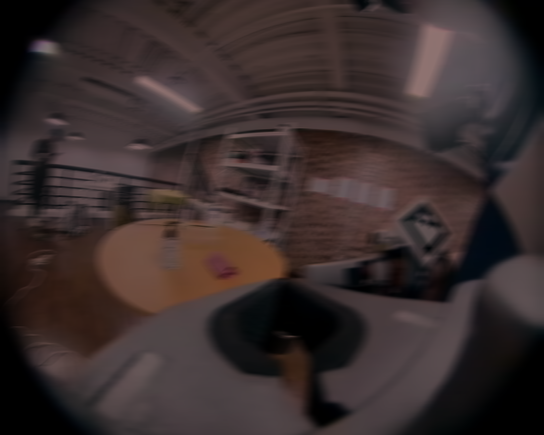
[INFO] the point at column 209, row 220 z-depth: 87 cm
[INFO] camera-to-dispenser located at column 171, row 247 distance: 35 cm
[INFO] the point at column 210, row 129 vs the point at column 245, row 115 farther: the point at column 210, row 129
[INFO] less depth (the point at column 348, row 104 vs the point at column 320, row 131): the point at column 348, row 104
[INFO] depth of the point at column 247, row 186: 146 cm
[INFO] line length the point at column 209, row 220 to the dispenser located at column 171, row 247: 55 cm
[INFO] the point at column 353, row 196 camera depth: 142 cm
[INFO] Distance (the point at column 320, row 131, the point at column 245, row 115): 148 cm
